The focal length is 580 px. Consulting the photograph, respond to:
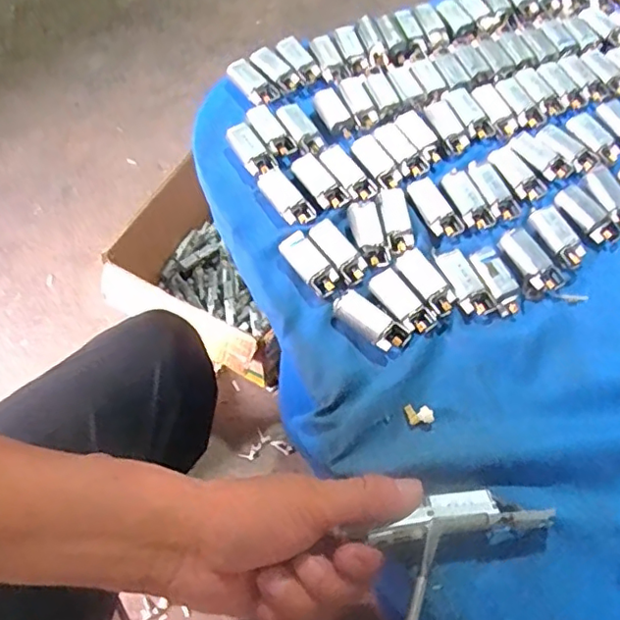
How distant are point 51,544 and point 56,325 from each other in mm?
860

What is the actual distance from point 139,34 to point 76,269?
64.8cm

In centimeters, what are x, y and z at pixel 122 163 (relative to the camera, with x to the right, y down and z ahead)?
(-40.4, -31.5, 123.8)

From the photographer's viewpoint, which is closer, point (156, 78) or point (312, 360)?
point (312, 360)

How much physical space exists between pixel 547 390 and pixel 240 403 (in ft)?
2.35

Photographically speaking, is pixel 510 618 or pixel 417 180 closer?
pixel 510 618

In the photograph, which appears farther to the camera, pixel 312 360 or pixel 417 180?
pixel 417 180

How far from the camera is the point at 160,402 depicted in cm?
50.6

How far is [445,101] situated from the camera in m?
0.43

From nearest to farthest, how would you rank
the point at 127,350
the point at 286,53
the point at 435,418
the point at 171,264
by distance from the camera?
1. the point at 435,418
2. the point at 286,53
3. the point at 127,350
4. the point at 171,264

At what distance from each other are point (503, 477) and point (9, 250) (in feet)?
3.62

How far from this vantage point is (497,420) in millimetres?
337

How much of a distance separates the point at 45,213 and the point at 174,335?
0.78 m

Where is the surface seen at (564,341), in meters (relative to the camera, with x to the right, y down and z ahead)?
(0.159, 0.020, 0.361)

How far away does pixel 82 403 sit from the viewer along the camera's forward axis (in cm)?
48.8

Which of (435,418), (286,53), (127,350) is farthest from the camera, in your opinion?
(127,350)

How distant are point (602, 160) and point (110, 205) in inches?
40.14

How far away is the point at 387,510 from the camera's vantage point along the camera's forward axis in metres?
0.29

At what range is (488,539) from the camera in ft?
1.01

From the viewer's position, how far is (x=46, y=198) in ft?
3.83

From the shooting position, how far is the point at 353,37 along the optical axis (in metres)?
0.46

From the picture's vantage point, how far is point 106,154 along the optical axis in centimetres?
125.3

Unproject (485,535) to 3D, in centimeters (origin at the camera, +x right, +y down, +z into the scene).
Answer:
(9.4, 12.0, 30.8)
